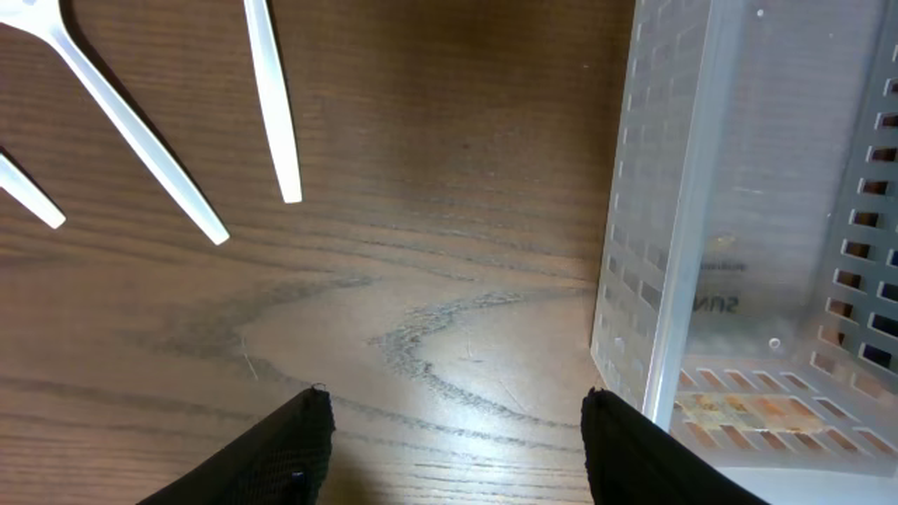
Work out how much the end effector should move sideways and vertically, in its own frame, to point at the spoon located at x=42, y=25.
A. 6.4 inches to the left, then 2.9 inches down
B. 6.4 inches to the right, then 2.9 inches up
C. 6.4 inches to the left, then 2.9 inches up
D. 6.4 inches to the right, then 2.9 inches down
C
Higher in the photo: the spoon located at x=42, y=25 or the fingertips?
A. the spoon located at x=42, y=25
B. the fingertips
A
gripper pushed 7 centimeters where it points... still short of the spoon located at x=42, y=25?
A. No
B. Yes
B
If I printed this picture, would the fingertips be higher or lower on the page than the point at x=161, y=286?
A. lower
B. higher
A
